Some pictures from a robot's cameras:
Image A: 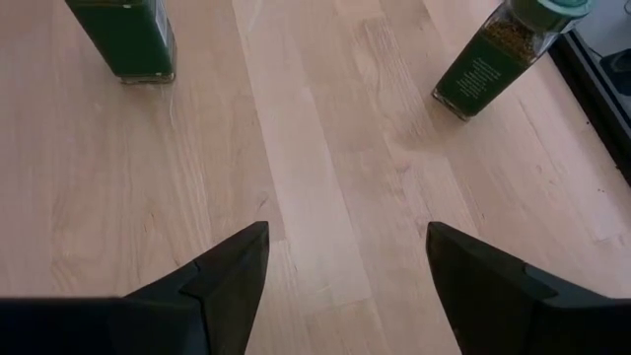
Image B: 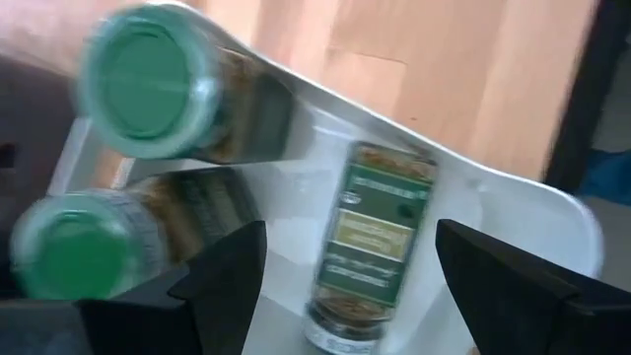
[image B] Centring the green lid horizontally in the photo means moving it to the right.
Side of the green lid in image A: right.
